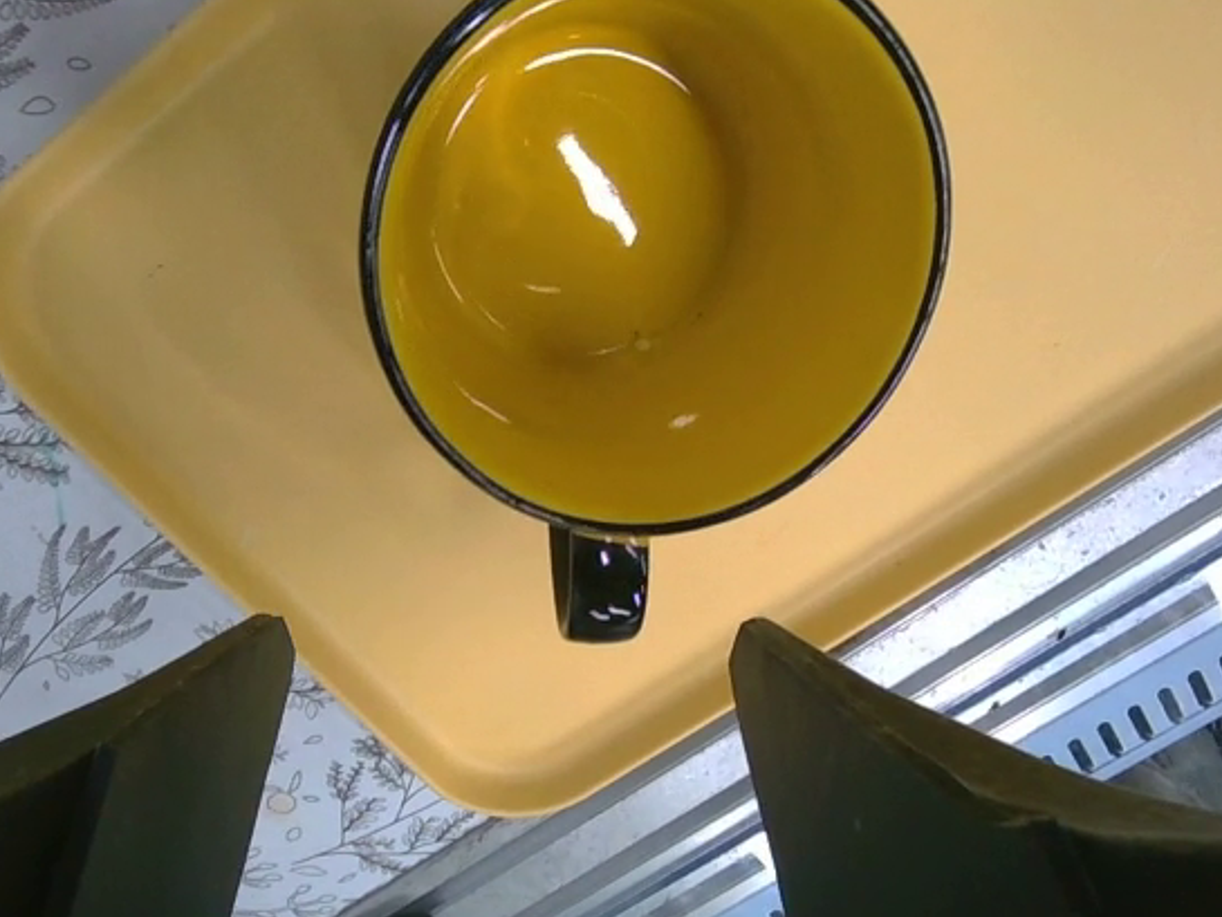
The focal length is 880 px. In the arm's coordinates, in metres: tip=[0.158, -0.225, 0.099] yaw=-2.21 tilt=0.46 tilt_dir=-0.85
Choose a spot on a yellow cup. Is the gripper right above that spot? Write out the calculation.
Yellow cup: pixel (655, 223)
Going straight down, the gripper lands at: (477, 455)
Gap right in the picture ≈ 0.041 m
Gap up in the picture ≈ 0.059 m
Picture right, in the arm's axes = (cos(yaw), sin(yaw)) = (cos(-2.21), sin(-2.21)) = (-0.597, -0.803)
Picture up, in the arm's axes = (-sin(yaw), cos(yaw)) = (0.803, -0.597)
Move = gap right × picture right + gap up × picture up = 0.041 × (-0.597, -0.803) + 0.059 × (0.803, -0.597) = (0.023, -0.068) m
Target = tip + move = (0.158, -0.225) + (0.023, -0.068) = (0.181, -0.293) m
Distance to move = √(0.023² + (-0.068)²) = 0.072 m
Lined up (within 0.02 m)? 0.072 ≥ 0.02, so no
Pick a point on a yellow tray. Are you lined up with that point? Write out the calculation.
Yellow tray: pixel (169, 301)
Going straight down, the gripper lands at: (477, 455)
Gap right in the picture ≈ -0.073 m
Gap up in the picture ≈ 0.041 m
Picture right, in the arm's axes = (cos(yaw), sin(yaw)) = (cos(-2.21), sin(-2.21)) = (-0.597, -0.803)
Picture up, in the arm's axes = (-sin(yaw), cos(yaw)) = (0.803, -0.597)
Move = gap right × picture right + gap up × picture up = -0.073 × (-0.597, -0.803) + 0.041 × (0.803, -0.597) = (0.077, 0.034) m
Target = tip + move = (0.158, -0.225) + (0.077, 0.034) = (0.235, -0.191) m
Distance to move = √(0.077² + 0.034²) = 0.084 m
Lined up (within 0.02 m)? 0.084 ≥ 0.02, so no
